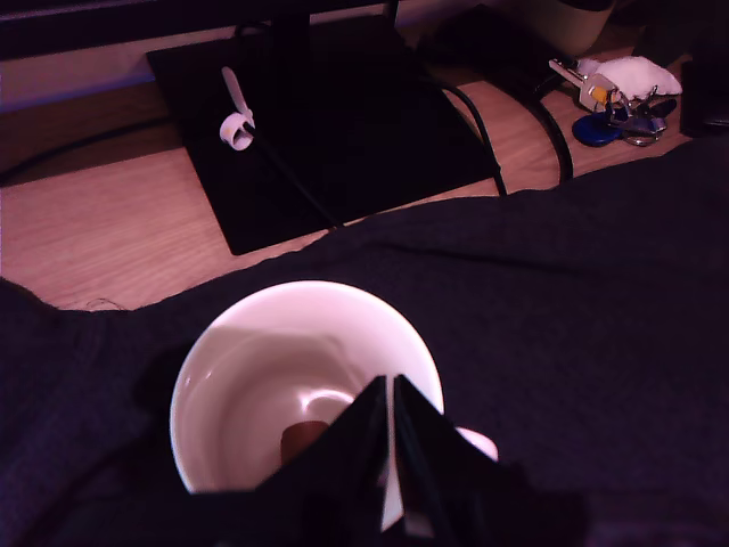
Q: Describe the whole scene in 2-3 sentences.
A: A wrist camera looks down at a pale cup on dark fabric, with the black gripper jaws over its near rim and a reddish-brown item inside. Behind the fabric is a wood-grain desktop with a flat black base, some black cables and a white looped strap. A bunch of keys with a blue tag lies at the upper right beside something white and crumpled.
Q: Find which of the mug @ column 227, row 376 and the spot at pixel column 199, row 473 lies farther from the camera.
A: From the camera's viewpoint, the farther of the mug @ column 227, row 376 and the spot at pixel column 199, row 473 is the mug @ column 227, row 376.
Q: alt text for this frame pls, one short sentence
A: Black gripper jaws over a pale mug on dark cloth, with a cluttered wooden desk behind.
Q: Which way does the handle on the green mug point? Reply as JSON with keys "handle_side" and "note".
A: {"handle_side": "lower right", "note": "the mug is white or pale pink, not green"}
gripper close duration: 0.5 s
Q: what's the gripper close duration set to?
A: 0.5 s
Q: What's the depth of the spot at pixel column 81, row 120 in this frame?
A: Judging by eye, the spot at pixel column 81, row 120 is 31.8 cm from the camera.
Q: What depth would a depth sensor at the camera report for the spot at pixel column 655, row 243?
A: The spot at pixel column 655, row 243 appears at a camera distance of 26.7 cm.
